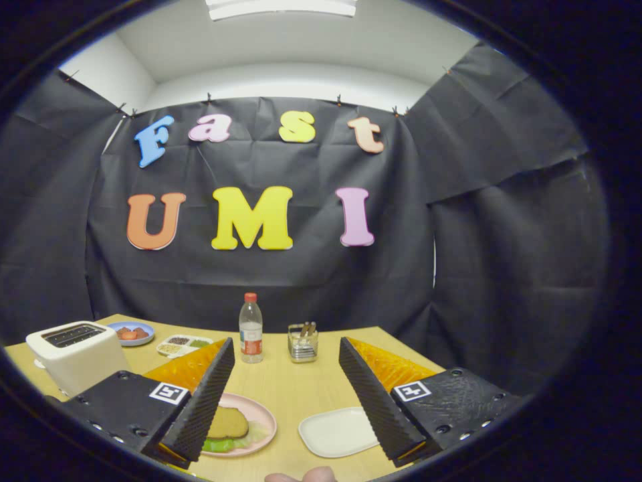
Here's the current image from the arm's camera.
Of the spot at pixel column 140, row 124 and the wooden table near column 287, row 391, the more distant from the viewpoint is the spot at pixel column 140, row 124.
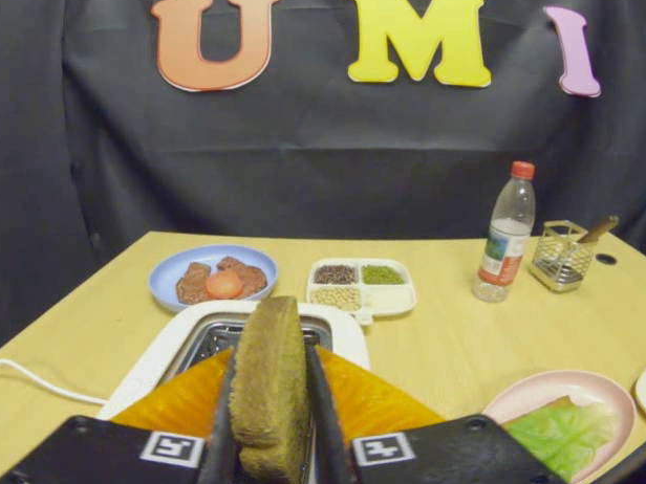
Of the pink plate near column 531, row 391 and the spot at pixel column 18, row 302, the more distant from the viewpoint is the spot at pixel column 18, row 302.
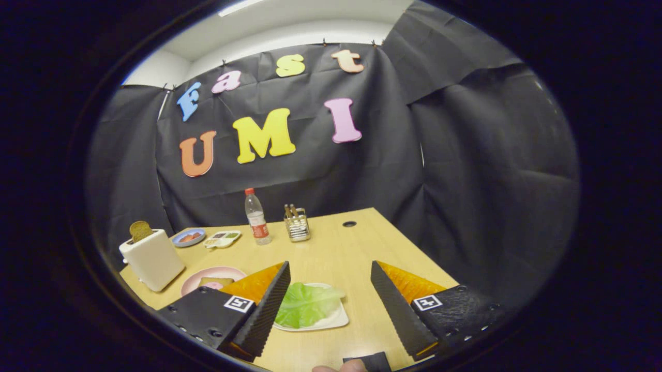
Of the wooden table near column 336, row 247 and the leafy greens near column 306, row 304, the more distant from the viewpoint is the wooden table.
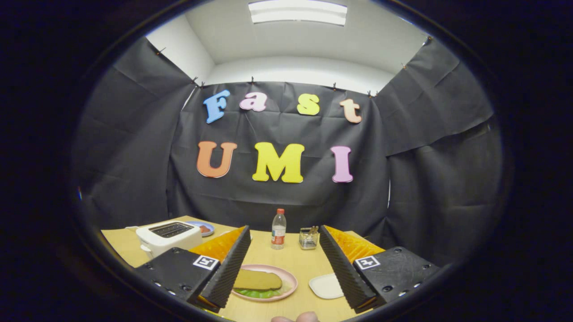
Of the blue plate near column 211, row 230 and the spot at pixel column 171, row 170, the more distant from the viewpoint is the spot at pixel column 171, row 170.
